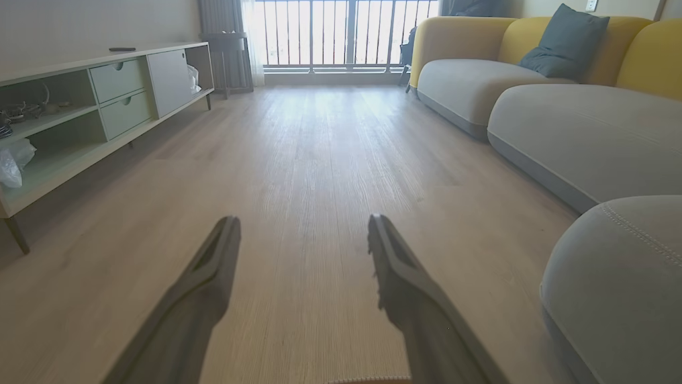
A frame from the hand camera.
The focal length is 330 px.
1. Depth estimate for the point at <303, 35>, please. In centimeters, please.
About 348 centimeters.
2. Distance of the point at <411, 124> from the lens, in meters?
About 2.18 meters.
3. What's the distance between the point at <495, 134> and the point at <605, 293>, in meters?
About 1.23 meters.
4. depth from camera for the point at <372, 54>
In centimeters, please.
About 363 centimeters.
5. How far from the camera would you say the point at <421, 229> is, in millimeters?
About 1090 millimeters.
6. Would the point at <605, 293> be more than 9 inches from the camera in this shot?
Yes.
